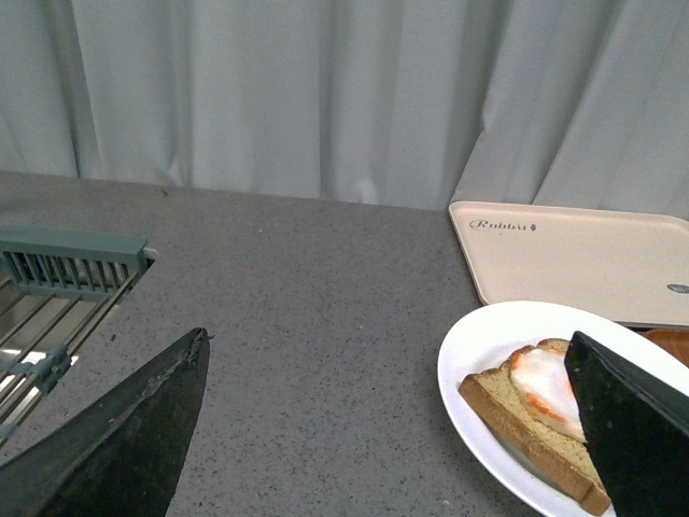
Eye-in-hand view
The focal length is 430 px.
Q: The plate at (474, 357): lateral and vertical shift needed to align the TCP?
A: 4.2 inches right, then 7.8 inches down
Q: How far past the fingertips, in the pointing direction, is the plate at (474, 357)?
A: ~8.4 inches
